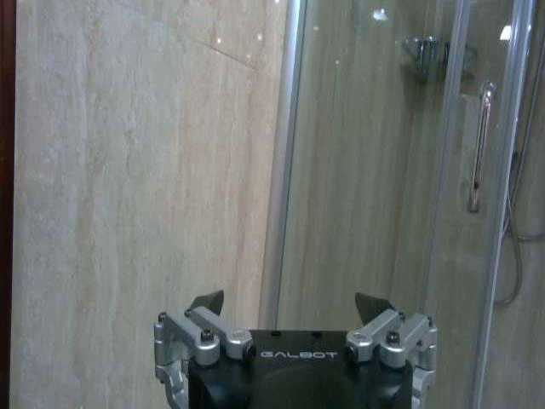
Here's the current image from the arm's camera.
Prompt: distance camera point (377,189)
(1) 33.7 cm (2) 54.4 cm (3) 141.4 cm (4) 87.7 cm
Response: 2

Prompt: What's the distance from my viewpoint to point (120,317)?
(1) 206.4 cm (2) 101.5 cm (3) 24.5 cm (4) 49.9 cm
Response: 4

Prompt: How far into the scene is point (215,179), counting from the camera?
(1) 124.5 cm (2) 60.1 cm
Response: 2

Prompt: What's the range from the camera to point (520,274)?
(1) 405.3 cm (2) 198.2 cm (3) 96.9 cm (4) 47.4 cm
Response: 3

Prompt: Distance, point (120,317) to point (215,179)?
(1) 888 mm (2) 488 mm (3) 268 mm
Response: 3

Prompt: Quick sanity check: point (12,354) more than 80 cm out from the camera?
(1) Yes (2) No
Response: 2

